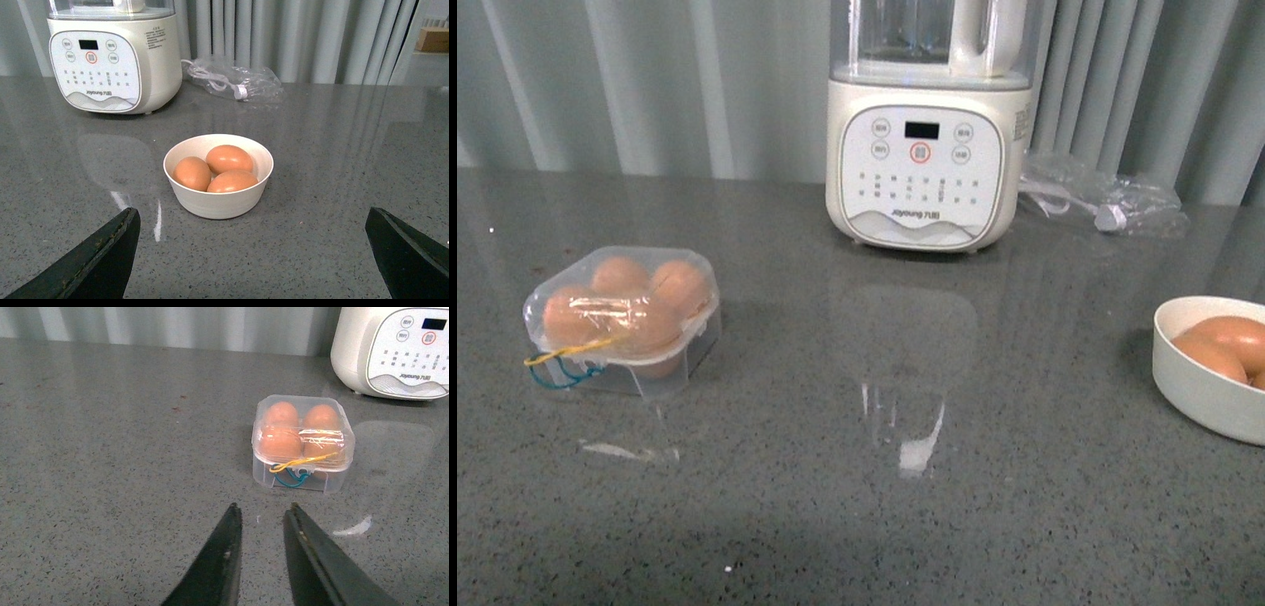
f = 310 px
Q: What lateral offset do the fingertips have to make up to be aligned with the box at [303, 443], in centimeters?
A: 6.1 right
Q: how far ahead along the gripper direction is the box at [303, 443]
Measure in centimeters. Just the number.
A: 18.9
